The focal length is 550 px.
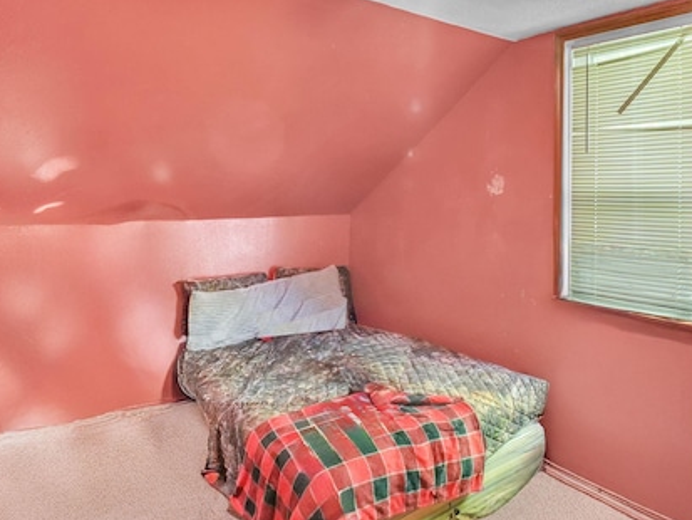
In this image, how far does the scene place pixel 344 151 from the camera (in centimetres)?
341

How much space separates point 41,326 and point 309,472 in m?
2.11

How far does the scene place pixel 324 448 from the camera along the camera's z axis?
2.00 m

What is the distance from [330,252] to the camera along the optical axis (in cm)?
420

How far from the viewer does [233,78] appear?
258 cm

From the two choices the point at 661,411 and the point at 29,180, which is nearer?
the point at 661,411

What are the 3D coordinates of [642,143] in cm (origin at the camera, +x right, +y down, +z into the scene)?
(128, -50, 224)

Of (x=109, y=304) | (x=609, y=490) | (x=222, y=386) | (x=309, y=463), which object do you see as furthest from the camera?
(x=109, y=304)

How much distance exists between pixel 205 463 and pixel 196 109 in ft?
5.64

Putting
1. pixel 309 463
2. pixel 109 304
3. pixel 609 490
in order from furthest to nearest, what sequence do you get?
pixel 109 304
pixel 609 490
pixel 309 463

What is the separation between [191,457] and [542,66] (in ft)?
8.68

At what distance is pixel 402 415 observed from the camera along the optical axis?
2234 mm

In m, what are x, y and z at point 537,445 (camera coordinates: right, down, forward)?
(0.90, 0.87, 2.54)

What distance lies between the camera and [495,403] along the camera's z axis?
93.8 inches

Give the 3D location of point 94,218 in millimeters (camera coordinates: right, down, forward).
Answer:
(-1419, -240, 3398)

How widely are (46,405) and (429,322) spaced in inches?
87.6

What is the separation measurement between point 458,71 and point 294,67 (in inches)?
34.9

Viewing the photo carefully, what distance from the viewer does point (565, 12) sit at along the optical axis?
230 centimetres

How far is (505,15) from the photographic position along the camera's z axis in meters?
2.38

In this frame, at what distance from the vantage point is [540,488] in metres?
2.51

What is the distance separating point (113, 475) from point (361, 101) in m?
2.22

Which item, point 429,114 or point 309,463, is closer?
point 309,463

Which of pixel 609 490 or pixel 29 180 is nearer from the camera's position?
pixel 609 490
